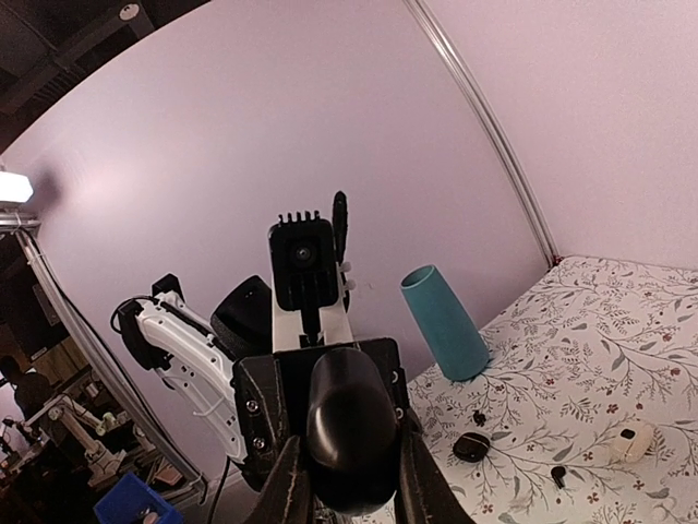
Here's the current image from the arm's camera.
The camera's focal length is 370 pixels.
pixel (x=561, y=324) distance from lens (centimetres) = 61.0
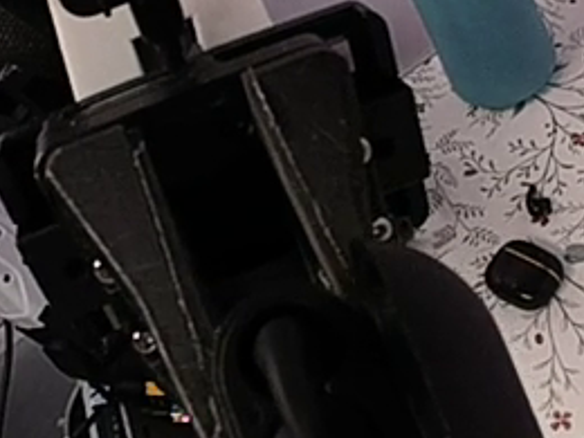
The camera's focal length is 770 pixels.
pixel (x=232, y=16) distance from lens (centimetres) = 18.2
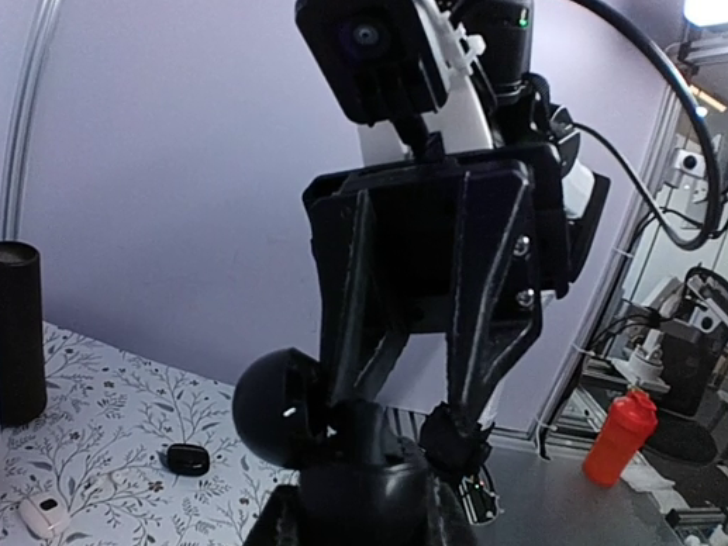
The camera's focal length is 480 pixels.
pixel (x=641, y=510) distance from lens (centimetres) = 67.0
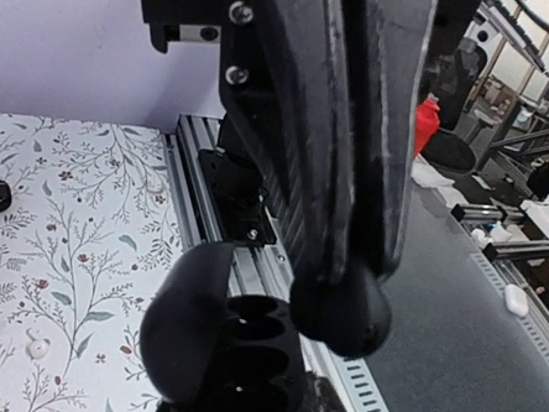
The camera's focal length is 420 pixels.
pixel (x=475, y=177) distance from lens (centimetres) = 319.8
